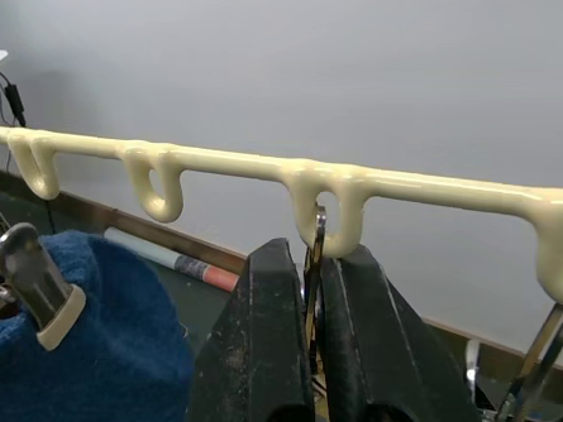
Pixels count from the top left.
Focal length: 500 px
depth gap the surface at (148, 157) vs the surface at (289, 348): 2.9 cm
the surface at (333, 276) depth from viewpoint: 8.1 cm
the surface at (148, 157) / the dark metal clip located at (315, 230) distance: 3.5 cm
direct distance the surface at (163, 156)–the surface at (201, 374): 4.4 cm
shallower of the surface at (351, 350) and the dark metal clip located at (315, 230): the surface at (351, 350)
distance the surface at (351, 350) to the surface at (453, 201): 3.1 cm
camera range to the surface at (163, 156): 9.4 cm
